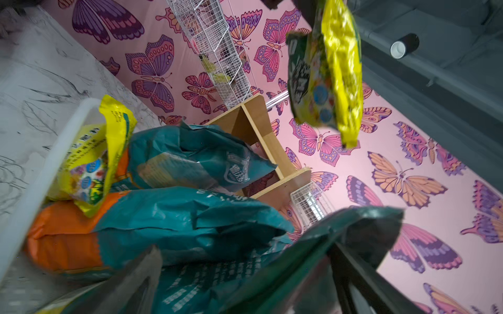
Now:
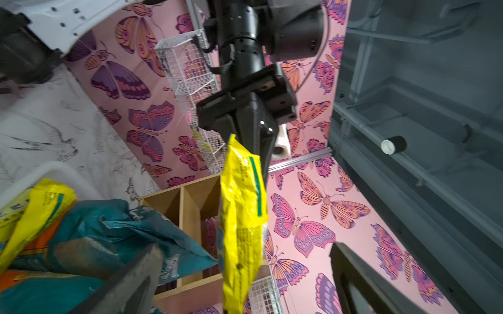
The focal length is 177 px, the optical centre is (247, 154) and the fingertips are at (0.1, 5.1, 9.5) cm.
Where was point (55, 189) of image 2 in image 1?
[118, 108]
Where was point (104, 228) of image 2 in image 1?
[178, 142]
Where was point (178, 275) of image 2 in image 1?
[249, 179]
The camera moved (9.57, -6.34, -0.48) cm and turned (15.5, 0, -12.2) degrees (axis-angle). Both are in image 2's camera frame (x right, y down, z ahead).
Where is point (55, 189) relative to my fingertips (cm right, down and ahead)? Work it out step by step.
Same point in image 1: (118, 108)
Lens distortion: small
With the camera's turn undone = (118, 108) rotated by (-15.5, 0, 12.2) degrees = (132, 132)
Parallax in x = 132 - 55 = 77 px
Pixels from centre = 132 - 247 = -115 px
Depth = (focal length * move right - pixels from centre * move ahead) / parallax = (177 * 9.57 - (-115) * (-0.48)) / 77 = (1693.89 - 55.2) / 77 = 1638.69 / 77 = 21.3 cm
Right of the camera: about -23.1 cm
Down from the camera: about 3.9 cm
From the fingertips = (right, down, depth) - fingertips = (-23.1, 3.9, 21.3) - (0.1, 5.1, 9.5) = (-23.2, -1.2, 11.8) cm
Is that point where the fingertips would close? no
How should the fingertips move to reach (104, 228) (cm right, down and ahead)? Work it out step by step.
Same point in image 1: (178, 142)
Lens distortion: small
With the camera's turn undone = (178, 142) rotated by (-15.5, 0, 12.2) degrees = (177, 175)
Parallax in x = 177 - 104 = 73 px
Pixels from centre = 177 - 247 = -70 px
Depth = (focal length * move right - pixels from centre * move ahead) / parallax = (177 * 9.57 - (-70) * (-0.48)) / 73 = (1693.89 - 33.6) / 73 = 1660.29 / 73 = 22.7 cm
Right of the camera: about -18.3 cm
Down from the camera: about 9.0 cm
From the fingertips = (right, down, depth) - fingertips = (-18.3, 9.0, 22.7) - (0.1, 5.1, 9.5) = (-18.4, 3.9, 13.2) cm
Is that point where the fingertips would close? no
